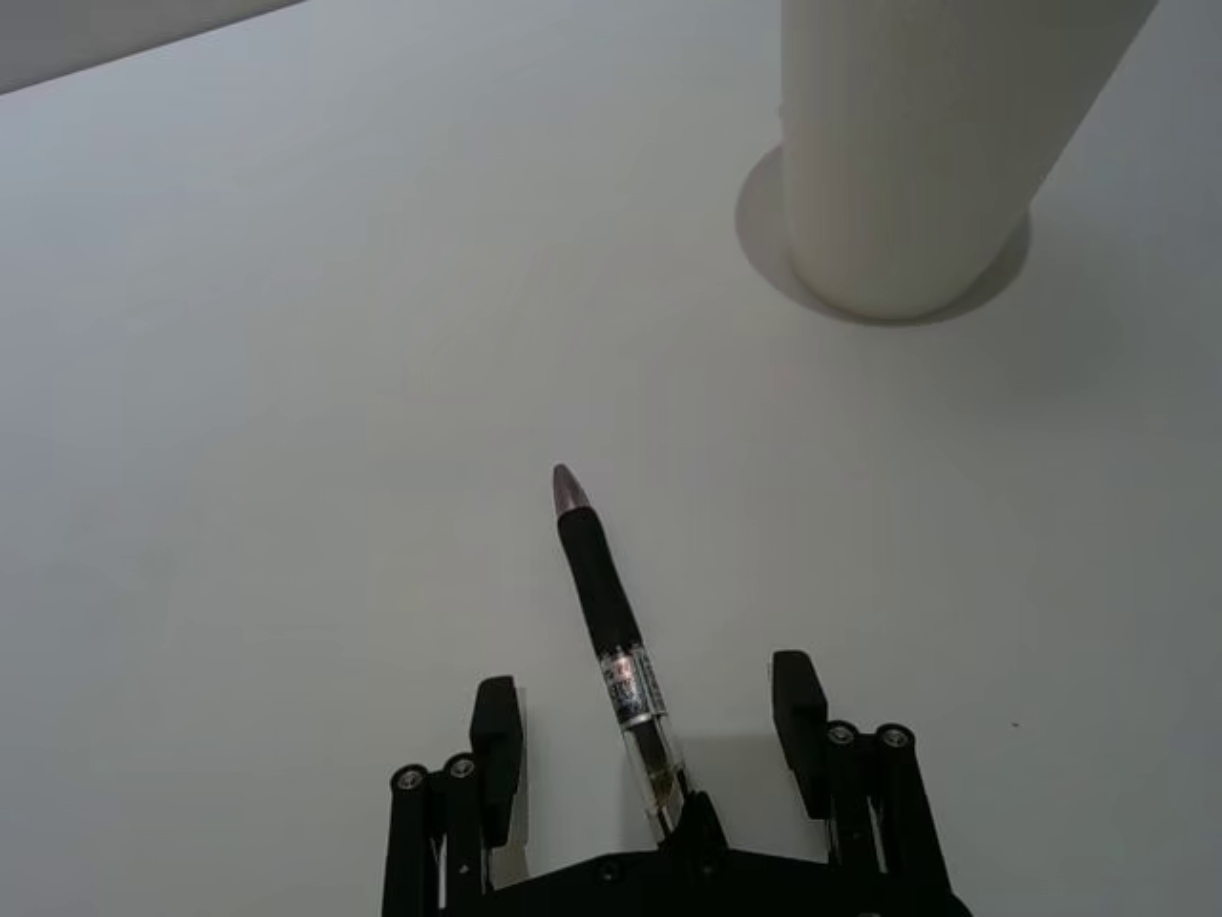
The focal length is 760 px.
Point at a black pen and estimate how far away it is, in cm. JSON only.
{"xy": [613, 629], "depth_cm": 18.0}
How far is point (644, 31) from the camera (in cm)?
28.4
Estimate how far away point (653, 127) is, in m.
0.260
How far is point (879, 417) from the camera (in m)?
0.203
